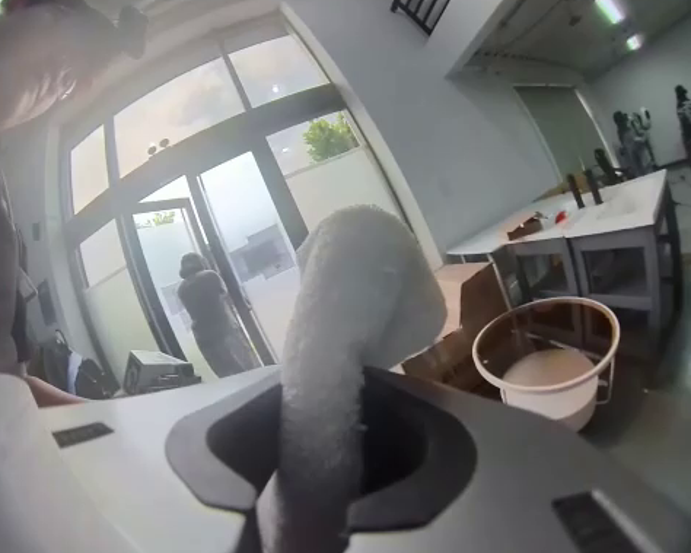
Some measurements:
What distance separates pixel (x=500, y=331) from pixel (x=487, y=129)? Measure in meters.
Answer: 2.21 m
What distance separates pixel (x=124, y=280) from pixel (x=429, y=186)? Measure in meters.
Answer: 3.16 m
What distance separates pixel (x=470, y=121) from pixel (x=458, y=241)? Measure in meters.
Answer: 1.38 m
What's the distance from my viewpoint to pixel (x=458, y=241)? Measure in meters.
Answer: 1.87 m
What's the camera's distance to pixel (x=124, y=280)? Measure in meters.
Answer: 1.64 m
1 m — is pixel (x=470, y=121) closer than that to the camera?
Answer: no
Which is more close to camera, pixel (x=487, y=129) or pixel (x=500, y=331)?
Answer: pixel (x=500, y=331)
